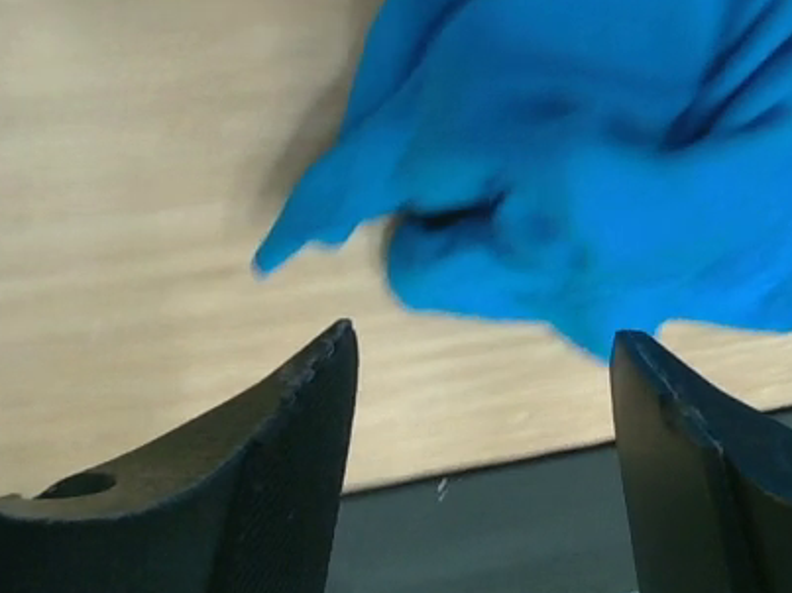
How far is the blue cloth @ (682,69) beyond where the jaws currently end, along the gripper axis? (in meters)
0.118
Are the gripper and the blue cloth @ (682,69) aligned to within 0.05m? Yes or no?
No
